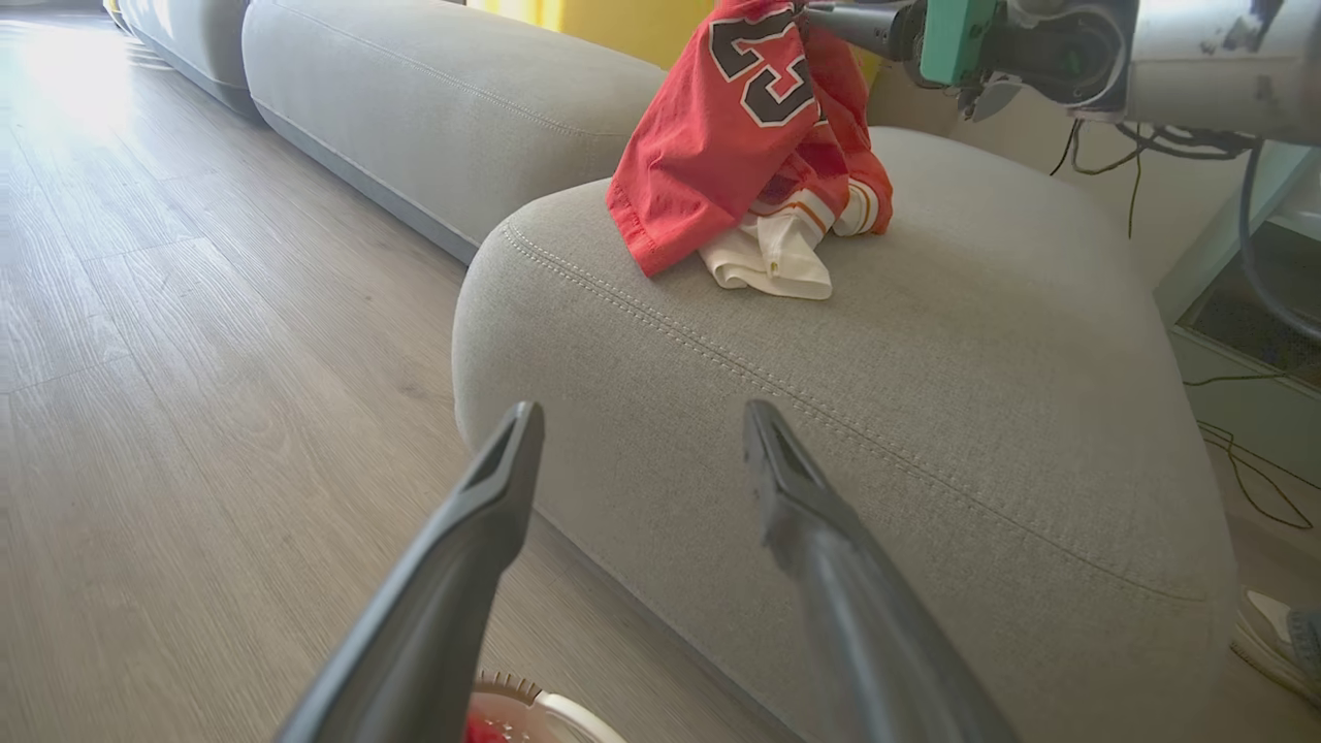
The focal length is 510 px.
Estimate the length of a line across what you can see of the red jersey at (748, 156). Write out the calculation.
True size ≈ 21.9 cm
Endpoints: (653, 99), (878, 234)
Size in the image = sqrt((878 - 653)^2 + (234 - 99)^2) = 262 px
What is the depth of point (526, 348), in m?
0.40
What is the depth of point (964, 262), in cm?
43.0
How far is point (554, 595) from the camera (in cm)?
52.0
